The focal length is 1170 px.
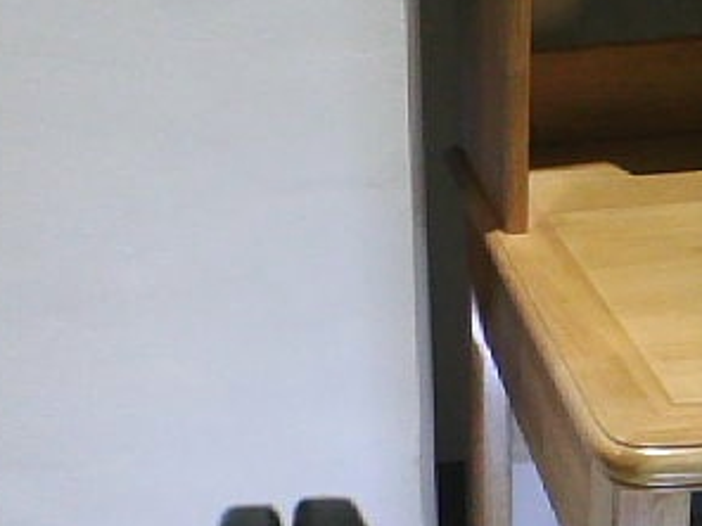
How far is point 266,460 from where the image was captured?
87.2cm

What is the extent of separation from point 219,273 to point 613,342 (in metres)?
0.288

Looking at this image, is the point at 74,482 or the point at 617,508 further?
the point at 74,482

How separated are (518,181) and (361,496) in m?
0.265

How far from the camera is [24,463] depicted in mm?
864

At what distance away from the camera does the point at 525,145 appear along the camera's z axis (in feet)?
2.630

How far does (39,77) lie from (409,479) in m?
0.395

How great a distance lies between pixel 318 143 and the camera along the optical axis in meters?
0.787

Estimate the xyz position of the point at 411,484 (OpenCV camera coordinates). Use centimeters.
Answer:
(4.5, 16.7, 88.6)

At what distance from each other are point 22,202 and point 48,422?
0.558ft

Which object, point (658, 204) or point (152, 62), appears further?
point (658, 204)

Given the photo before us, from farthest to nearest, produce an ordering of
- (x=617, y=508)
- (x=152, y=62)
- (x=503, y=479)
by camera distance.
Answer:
(x=503, y=479), (x=152, y=62), (x=617, y=508)

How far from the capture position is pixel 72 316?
0.824m

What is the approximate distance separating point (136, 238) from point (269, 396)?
15.3cm

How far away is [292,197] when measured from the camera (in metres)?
0.800

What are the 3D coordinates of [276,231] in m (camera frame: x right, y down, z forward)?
(-0.051, -0.022, 0.808)

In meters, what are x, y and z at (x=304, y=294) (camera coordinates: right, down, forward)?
(-0.032, 0.022, 0.826)

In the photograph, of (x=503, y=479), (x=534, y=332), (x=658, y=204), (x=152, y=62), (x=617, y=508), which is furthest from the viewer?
(x=503, y=479)

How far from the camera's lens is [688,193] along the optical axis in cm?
87.6

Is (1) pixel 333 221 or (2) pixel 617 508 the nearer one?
(2) pixel 617 508

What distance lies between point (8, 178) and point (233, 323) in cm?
18.4

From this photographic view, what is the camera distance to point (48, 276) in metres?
0.812

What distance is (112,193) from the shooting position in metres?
0.793
